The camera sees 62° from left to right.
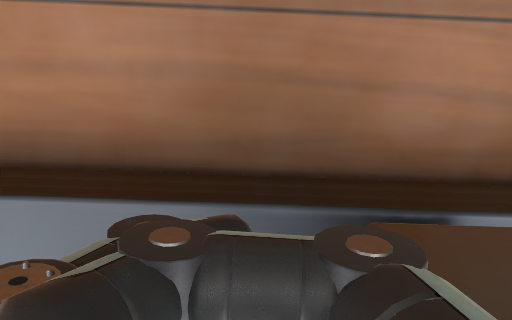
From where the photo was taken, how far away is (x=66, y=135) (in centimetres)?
29.4

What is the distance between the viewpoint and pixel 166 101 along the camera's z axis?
0.29m

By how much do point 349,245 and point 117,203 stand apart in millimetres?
184

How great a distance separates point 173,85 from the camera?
0.29m

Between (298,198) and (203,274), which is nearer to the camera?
(203,274)

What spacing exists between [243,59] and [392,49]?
9.8 centimetres

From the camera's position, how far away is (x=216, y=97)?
0.29m

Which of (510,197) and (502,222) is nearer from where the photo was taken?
(502,222)

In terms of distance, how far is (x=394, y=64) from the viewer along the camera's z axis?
28.5cm

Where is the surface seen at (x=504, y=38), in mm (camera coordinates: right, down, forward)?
(162, -79, 281)

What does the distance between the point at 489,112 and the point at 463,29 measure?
0.06 meters

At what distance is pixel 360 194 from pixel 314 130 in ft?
0.18

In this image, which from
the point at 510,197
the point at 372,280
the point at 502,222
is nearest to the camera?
the point at 372,280

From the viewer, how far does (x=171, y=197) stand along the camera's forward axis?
25.0 centimetres

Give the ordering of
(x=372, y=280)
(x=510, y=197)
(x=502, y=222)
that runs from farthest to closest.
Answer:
(x=510, y=197) → (x=502, y=222) → (x=372, y=280)

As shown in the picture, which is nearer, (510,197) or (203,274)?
(203,274)

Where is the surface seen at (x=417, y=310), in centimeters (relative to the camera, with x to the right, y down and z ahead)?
(2.5, 2.3, 6.6)

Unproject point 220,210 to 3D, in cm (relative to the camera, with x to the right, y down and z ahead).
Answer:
(-2.0, 2.9, 24.5)

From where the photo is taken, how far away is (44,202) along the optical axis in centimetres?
24.3

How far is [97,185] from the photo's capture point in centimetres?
26.6

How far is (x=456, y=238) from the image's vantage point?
0.609 ft

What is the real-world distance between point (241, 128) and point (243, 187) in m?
0.04

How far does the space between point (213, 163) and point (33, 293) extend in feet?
0.76
